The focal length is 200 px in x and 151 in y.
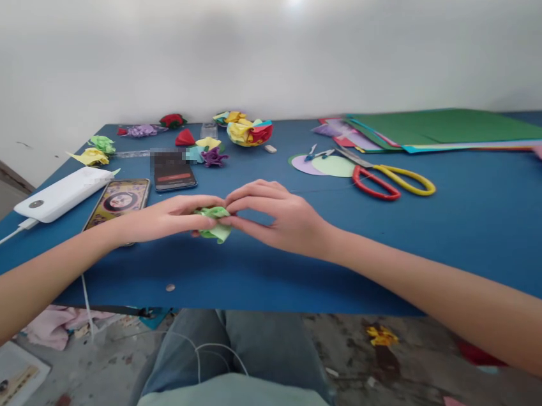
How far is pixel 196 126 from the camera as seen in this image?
0.55m

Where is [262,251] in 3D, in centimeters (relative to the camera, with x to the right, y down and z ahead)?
(-1.1, 7.1, 23.7)

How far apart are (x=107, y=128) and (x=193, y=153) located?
14.27 inches

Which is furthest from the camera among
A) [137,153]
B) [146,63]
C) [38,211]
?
[146,63]

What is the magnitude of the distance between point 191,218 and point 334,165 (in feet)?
1.16

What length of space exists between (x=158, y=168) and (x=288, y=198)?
0.923 ft

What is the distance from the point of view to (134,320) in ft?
2.57

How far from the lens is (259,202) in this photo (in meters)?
0.20

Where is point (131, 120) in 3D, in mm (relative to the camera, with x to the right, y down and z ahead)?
(-424, -345, 518)

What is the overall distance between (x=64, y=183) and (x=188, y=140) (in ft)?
0.93

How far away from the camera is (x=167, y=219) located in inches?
6.42

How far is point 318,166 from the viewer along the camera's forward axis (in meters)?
0.44

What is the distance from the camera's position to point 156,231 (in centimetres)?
16.2

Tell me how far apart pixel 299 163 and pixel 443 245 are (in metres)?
0.25

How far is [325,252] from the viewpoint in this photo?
21.2 centimetres

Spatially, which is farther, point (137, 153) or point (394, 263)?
point (137, 153)

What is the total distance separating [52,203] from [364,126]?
714 mm

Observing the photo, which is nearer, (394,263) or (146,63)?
(394,263)

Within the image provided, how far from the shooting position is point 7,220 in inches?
8.16

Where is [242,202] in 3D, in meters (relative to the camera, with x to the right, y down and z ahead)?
(-0.028, -0.001, 0.206)

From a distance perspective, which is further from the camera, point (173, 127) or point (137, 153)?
point (173, 127)

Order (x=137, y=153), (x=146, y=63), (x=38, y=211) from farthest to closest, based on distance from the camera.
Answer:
(x=146, y=63), (x=137, y=153), (x=38, y=211)

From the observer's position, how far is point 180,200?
0.20 m
